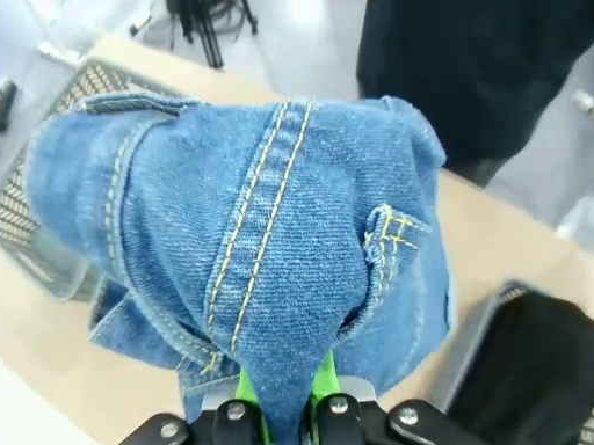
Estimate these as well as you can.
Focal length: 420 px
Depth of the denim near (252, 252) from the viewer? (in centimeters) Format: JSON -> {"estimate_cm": 9.1}
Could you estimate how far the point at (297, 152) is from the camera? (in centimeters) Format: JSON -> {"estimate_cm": 9.8}
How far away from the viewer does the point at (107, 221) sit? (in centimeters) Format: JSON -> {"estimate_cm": 9.8}
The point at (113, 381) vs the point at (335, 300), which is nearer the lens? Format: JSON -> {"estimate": "point at (335, 300)"}
